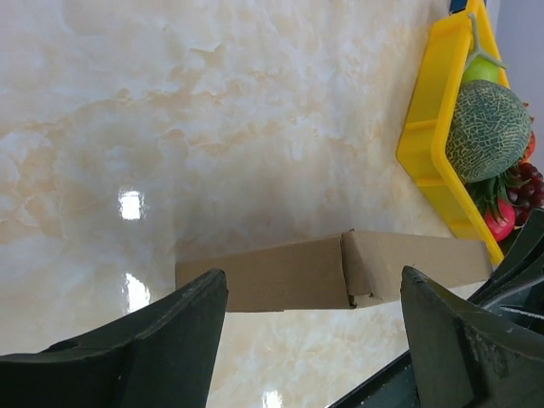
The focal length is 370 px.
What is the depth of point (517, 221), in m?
0.579
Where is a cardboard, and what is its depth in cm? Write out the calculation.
Position in the image: (346, 271)
Opposite edges: (326, 237), (339, 308)
Span in pixels = sqrt((339 - 326)^2 + (308 - 237)^2) = 72 px
Real span ≈ 3.1 cm
Distance = focal length * real span / span in pixels = 370 * 3.1 / 72 = 15.9 cm
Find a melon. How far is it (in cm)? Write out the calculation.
Position in the image: (490, 132)
Opposite edges: (478, 181), (501, 86)
Span in pixels = sqrt((501 - 478)^2 + (181 - 86)^2) = 98 px
Real span ≈ 10.7 cm
Distance = focal length * real span / span in pixels = 370 * 10.7 / 98 = 40.4 cm
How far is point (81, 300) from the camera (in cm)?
19.6
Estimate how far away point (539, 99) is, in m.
0.718
